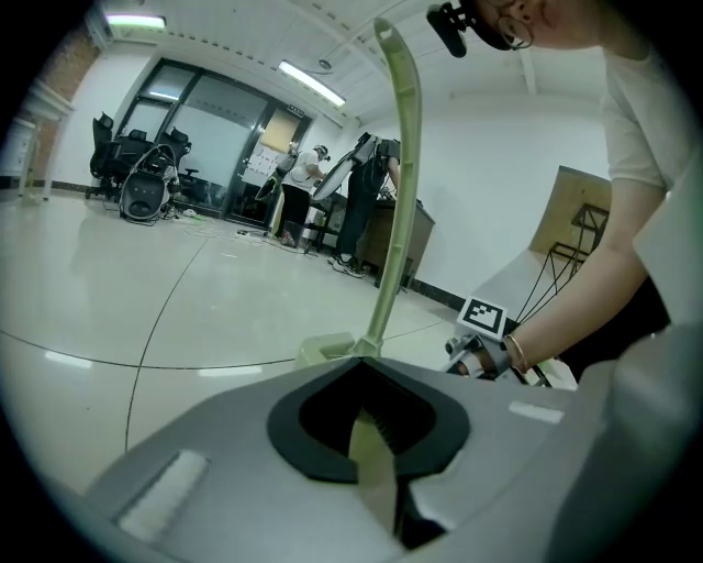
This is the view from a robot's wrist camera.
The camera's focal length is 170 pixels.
What's the camera depth reading for the point at [226, 196]? A rough figure will do. Say it as you would aloud.
two hundred thirty-three centimetres
Seen from the camera, which is farther off, the point at [458, 300] or the point at [400, 342]?
the point at [458, 300]
in the picture how much farther away the point at [392, 131] is than the point at [220, 269]
A rough figure will do. Say it as you would aloud.
one hundred sixty-three centimetres
closer one? the point at [313, 320] / the point at [272, 221]
the point at [313, 320]
Give the 3D distance separating the point at [220, 269] and the point at [392, 131]. A rough figure will do. Say it as you would aloud.
three hundred two centimetres
So how far is the point at [313, 320] from the point at [226, 196]? A rough figure will do. Say it as you would aloud.
three hundred thirty centimetres
